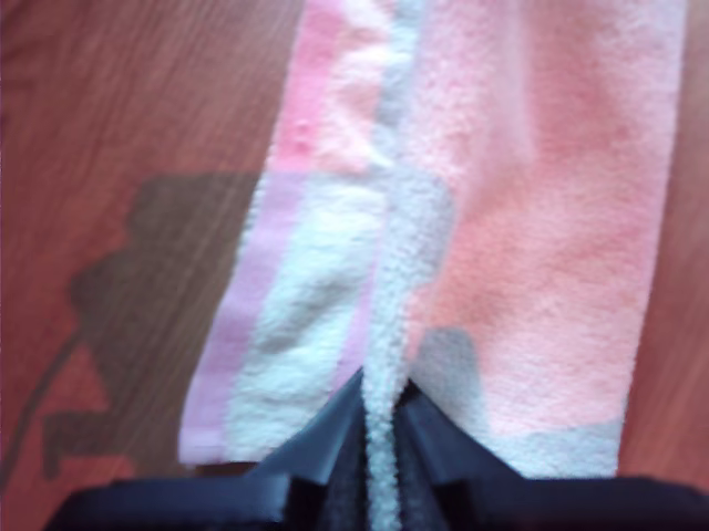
Depth reading at the point at (281,194)? Round it.
7 inches
Estimate depth: the point at (350,471). Round it.
4 inches
The point at (184,381) closer than 2.7 inches to the lens? (Y/N)
N
Depth reading at the point at (146,103)? Round it.
7 inches
